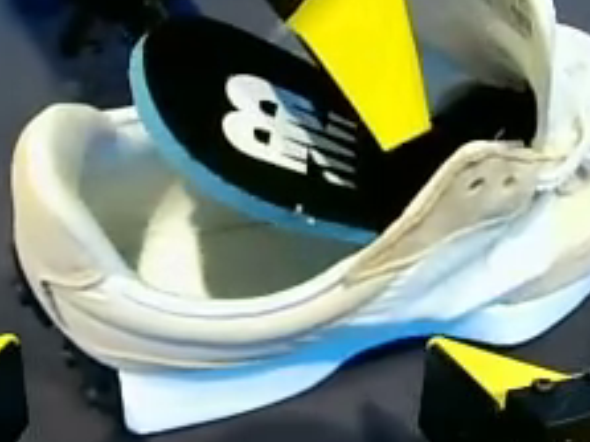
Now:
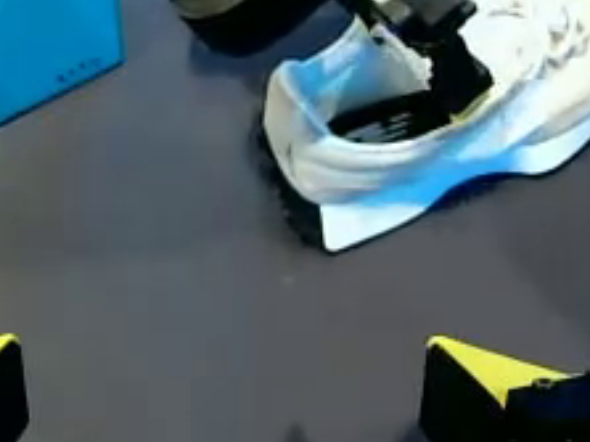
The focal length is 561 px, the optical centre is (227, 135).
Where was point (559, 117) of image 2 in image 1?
[565, 264]
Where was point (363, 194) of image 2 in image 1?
[197, 369]
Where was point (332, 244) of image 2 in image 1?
[137, 425]
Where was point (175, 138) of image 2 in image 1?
out of view
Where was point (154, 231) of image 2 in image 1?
out of view
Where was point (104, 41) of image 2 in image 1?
out of view
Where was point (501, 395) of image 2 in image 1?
on the gripper
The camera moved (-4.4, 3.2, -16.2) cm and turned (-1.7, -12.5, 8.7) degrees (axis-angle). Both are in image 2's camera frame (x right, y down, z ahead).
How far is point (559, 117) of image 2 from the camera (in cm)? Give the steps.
In image 1: (565, 264)
Lens distortion: too large to triangulate
Estimated depth: about 30.5 cm
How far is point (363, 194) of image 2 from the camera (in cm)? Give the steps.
In image 1: (197, 369)
Lens distortion: too large to triangulate
Estimated depth: about 32.8 cm
